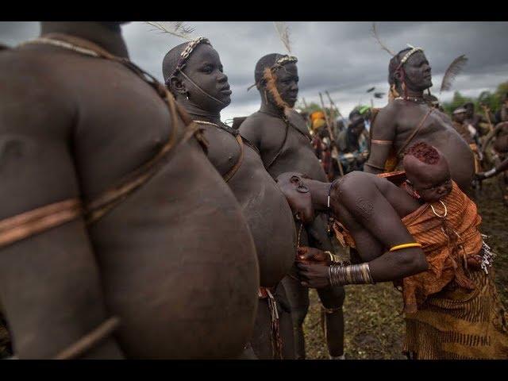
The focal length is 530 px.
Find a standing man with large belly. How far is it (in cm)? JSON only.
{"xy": [244, 182], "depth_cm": 154.6}
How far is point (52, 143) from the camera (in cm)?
89.7
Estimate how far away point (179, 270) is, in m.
0.996
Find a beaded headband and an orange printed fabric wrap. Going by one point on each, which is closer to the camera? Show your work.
Beaded headband: pixel (279, 65), depth ≈ 239.0 cm
Orange printed fabric wrap: pixel (442, 247), depth ≈ 164.0 cm
Depths: 164.0 < 239.0
Closer to the camera: orange printed fabric wrap
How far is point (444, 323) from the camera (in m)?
1.726
